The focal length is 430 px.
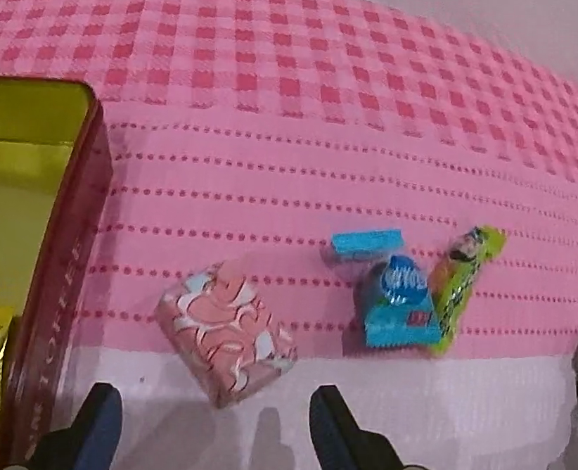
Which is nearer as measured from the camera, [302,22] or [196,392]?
[196,392]

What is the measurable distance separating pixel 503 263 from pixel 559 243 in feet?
0.211

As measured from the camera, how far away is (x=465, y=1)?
1.042 feet

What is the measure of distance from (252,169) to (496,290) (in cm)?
14.4

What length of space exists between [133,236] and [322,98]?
139mm

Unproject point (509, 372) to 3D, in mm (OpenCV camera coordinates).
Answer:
(116, 66, 194)

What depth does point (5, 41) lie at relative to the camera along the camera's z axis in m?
0.222

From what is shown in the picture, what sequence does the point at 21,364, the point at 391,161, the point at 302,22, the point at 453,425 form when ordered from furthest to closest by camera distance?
the point at 302,22
the point at 391,161
the point at 453,425
the point at 21,364

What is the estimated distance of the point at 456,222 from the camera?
228 millimetres

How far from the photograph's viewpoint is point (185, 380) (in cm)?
15.6

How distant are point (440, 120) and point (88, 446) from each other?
0.873 ft

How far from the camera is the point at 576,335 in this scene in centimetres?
21.7

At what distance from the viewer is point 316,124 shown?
236mm

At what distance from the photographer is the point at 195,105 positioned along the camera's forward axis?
0.224m

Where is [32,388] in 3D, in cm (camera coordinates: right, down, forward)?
(-8.0, 4.8, 11.2)

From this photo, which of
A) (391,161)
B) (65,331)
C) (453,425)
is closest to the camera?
(65,331)

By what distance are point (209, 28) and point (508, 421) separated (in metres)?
0.288

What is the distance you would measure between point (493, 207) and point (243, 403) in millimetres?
185

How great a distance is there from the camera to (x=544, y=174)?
27.6 cm

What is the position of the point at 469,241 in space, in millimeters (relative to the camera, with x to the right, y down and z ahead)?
(90, 2, 202)

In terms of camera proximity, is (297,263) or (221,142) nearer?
(297,263)

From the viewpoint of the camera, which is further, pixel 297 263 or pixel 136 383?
pixel 297 263

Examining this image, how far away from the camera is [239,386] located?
139mm
